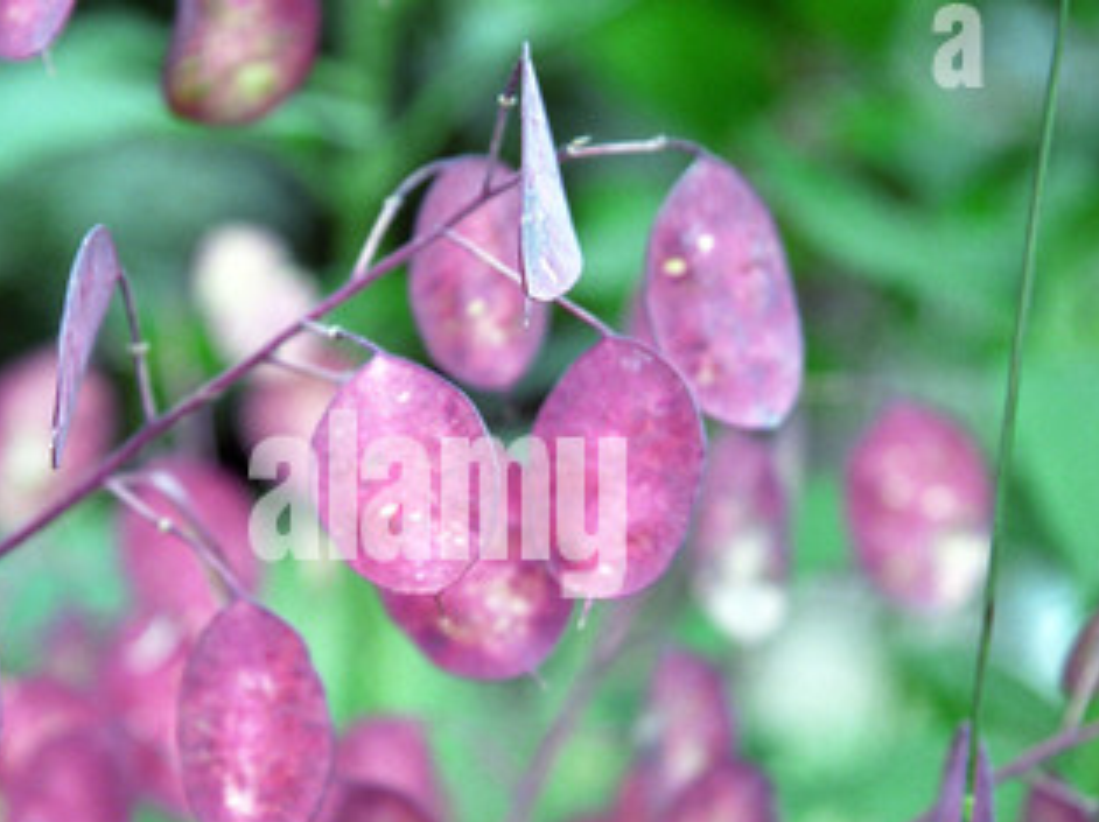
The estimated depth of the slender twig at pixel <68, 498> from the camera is 14.2 in.
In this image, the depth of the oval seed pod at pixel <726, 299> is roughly 14.9 in.
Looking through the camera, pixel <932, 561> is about 19.7 in away.
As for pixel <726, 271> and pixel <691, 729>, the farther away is pixel <691, 729>.
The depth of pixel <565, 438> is 14.1 in.
